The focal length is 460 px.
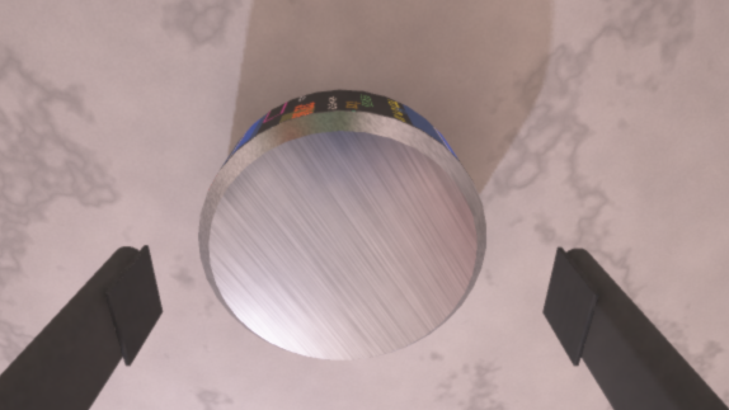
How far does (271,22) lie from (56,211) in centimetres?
10.0

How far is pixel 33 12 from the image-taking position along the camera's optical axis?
13.2 cm

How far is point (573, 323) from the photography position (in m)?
0.088

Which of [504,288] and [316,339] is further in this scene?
[504,288]

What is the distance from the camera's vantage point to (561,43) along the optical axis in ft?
0.469

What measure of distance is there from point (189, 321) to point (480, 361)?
0.124 m

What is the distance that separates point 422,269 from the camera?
13.5 cm

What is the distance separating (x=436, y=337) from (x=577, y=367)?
0.068 meters

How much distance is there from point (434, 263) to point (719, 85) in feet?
0.367

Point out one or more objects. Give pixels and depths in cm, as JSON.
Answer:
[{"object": "can", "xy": [342, 227], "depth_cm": 12.7}]

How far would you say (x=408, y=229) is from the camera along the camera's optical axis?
12.9 cm

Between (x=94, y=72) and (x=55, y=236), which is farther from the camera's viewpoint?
(x=55, y=236)

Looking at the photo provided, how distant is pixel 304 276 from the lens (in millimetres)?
134

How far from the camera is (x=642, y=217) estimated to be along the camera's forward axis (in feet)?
0.562

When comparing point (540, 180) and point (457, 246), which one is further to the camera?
point (540, 180)

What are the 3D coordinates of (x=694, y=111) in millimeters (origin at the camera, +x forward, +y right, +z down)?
(154, 110, -31)

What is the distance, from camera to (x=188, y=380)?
19.6 centimetres

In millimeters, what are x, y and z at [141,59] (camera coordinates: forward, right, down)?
(139, -67, -44)
